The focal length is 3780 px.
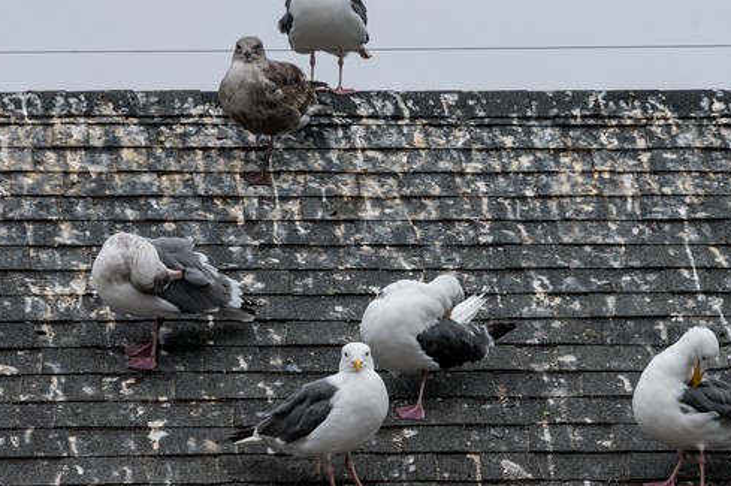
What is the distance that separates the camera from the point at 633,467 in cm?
1740

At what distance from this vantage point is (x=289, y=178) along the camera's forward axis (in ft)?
69.5

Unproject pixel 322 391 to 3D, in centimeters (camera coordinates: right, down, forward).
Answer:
(-19, 66, 1676)

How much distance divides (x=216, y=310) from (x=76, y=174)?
8.76 ft

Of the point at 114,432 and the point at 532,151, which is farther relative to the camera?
the point at 532,151

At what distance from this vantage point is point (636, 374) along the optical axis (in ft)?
60.7

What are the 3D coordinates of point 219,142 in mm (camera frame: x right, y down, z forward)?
(-839, -574, 21663)

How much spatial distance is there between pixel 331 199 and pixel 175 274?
2.52 meters

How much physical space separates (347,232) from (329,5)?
3690 millimetres

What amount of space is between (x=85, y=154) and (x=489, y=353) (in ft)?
11.0

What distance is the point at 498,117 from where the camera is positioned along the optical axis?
72.7ft

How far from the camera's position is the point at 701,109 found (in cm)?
2228

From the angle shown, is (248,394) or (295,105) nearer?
(248,394)

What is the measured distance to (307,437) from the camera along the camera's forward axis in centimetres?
1665

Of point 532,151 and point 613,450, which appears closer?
point 613,450

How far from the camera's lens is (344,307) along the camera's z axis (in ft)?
63.3

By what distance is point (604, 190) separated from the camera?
829 inches

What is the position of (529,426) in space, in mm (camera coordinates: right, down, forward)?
(775, 866, 17783)

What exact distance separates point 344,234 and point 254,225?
0.52 metres

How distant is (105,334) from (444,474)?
101 inches

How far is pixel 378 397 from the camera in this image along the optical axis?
16.7 meters
